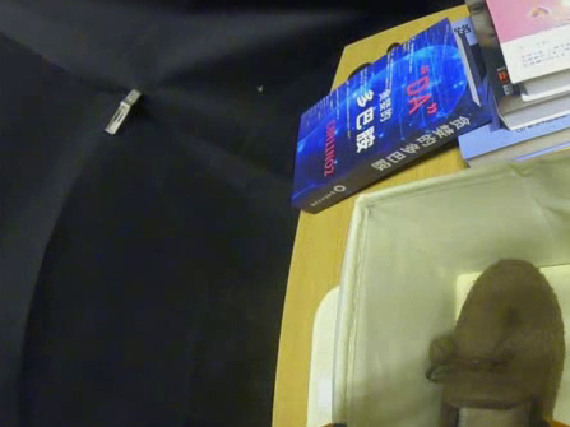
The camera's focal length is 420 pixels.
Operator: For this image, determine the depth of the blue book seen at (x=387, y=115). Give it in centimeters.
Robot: 44.9 centimeters
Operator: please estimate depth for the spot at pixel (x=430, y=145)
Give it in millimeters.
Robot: 407 millimeters
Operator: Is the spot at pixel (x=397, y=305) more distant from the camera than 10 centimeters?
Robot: yes
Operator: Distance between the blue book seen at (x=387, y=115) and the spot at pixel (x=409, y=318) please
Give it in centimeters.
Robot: 27.9 centimeters
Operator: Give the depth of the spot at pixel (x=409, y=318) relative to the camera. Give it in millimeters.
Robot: 266 millimeters
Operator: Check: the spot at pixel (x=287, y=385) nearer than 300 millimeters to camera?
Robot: no
